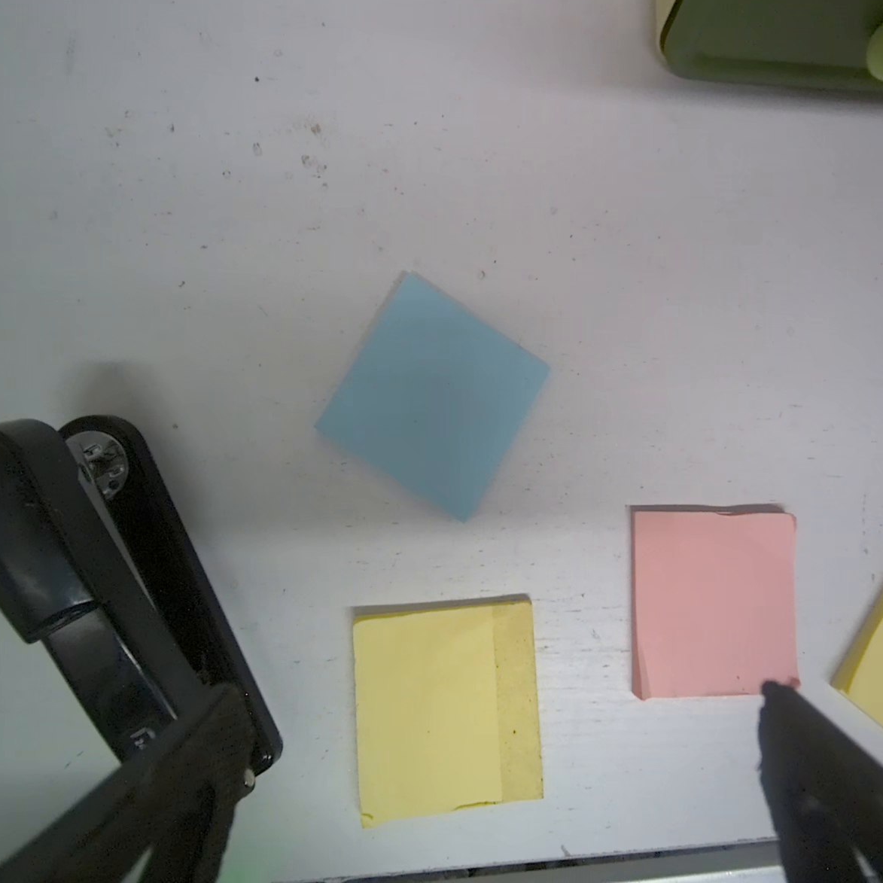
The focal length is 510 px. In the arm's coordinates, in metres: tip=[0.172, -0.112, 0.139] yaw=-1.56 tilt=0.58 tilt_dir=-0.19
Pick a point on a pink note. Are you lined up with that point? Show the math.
Pink note: at (714, 636)
Where the gripper would land: (475, 577)
Offset right in the picture ≈ 0.107 m
Offset up in the picture ≈ -0.025 m
Picture right, in the arm's axes = (cos(yaw), sin(yaw)) = (cos(-1.56), sin(-1.56)) = (0.011, -1.000)
Picture up, in the arm's axes = (-sin(yaw), cos(yaw)) = (1.000, 0.011)
Move = offset right * picture right + offset up * picture up = 0.107 * (0.011, -1.000) + (-0.025) * (1.000, 0.011) = (-0.024, -0.107) m
New position = tip + move = (0.172, -0.112) + (-0.024, -0.107) = (0.148, -0.219) m
Length of the move = sqrt((-0.024)^2 + (-0.107)^2) = 0.110 m
Lined up (within 0.02 m)? 0.110 >= 0.02, so no
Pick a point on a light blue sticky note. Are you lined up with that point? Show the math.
Light blue sticky note: at (428, 407)
Where the gripper would land: (475, 577)
Offset right in the picture ≈ -0.022 m
Offset up in the picture ≈ 0.071 m
Picture right, in the arm's axes = (cos(yaw), sin(yaw)) = (cos(-1.56), sin(-1.56)) = (0.011, -1.000)
Picture up, in the arm's axes = (-sin(yaw), cos(yaw)) = (1.000, 0.011)
Move = offset right * picture right + offset up * picture up = -0.022 * (0.011, -1.000) + 0.071 * (1.000, 0.011) = (0.071, 0.023) m
New position = tip + move = (0.172, -0.112) + (0.071, 0.023) = (0.243, -0.089) m
Length of the move = sqrt(0.071^2 + 0.023^2) = 0.075 m
Lined up (within 0.02 m)? 0.075 >= 0.02, so no
